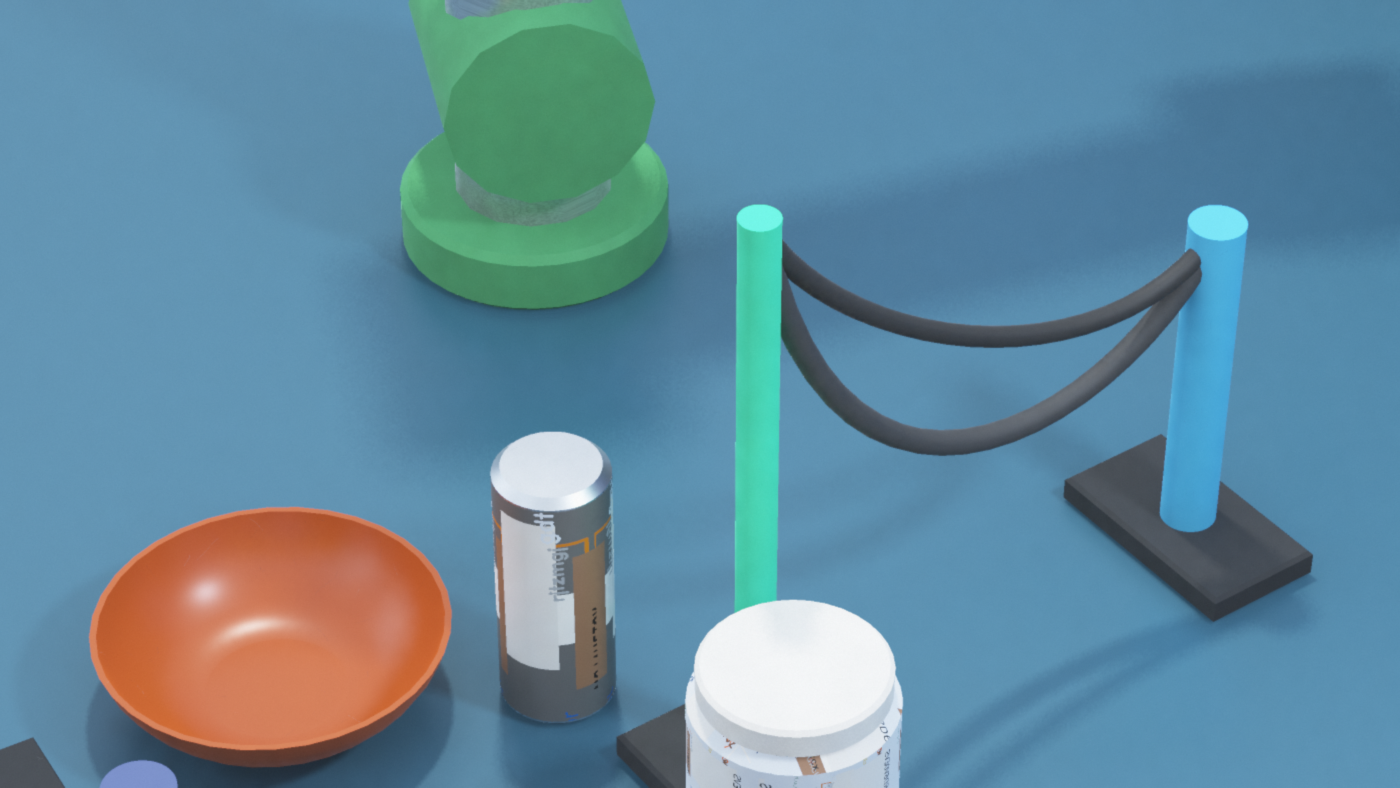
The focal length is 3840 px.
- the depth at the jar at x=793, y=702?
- 1.56 m
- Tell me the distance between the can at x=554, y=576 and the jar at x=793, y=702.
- 0.16 m
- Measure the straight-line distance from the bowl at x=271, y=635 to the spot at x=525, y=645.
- 0.14 m
